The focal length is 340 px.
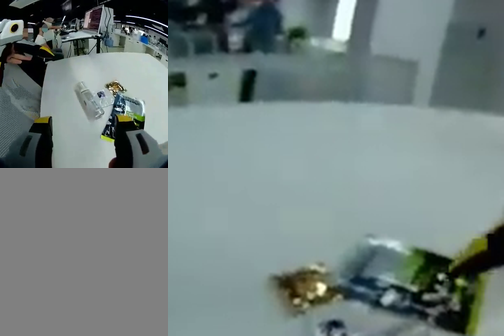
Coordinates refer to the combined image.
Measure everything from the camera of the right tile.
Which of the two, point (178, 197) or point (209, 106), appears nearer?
point (178, 197)

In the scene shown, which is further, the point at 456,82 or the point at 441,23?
the point at 456,82

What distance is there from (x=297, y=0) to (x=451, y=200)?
5.579 m

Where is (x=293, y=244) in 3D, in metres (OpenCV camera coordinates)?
(-0.054, 0.090, 0.413)

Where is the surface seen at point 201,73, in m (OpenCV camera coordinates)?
(-0.944, -0.640, 2.159)

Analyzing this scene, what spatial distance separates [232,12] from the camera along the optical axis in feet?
14.576

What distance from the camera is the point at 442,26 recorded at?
9.234 ft

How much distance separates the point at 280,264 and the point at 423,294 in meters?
0.162

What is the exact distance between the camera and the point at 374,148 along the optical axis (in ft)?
2.544

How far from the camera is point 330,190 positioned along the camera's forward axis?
558 mm

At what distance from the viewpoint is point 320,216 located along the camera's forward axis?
47.7cm

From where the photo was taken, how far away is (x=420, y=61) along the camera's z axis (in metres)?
2.917

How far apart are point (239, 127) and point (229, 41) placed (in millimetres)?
3860

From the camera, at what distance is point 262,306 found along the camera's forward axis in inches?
12.33

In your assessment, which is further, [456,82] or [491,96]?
[456,82]

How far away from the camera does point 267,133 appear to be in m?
0.824

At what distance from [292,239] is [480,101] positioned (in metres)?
3.162
